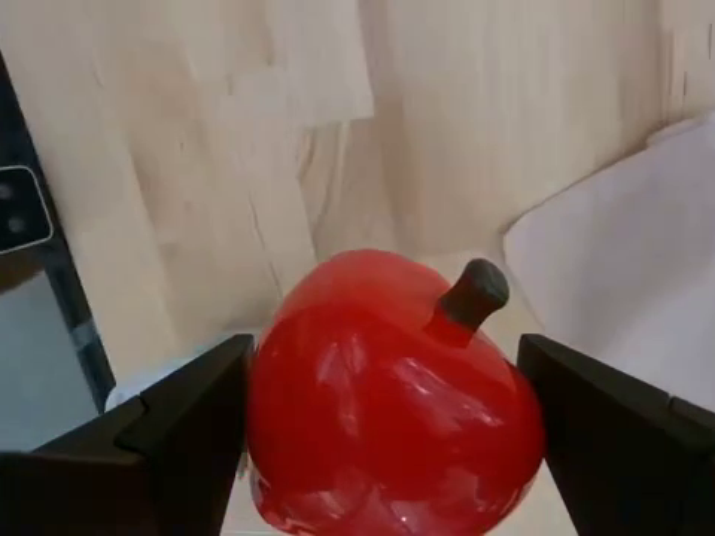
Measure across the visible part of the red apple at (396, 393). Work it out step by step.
True size ~ 5.0 cm
Edge pixels: (249, 393), (534, 393)
Size in the image = 534 - 249 = 285 px
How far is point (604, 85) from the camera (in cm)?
23.2
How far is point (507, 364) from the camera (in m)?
0.085
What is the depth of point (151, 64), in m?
0.253
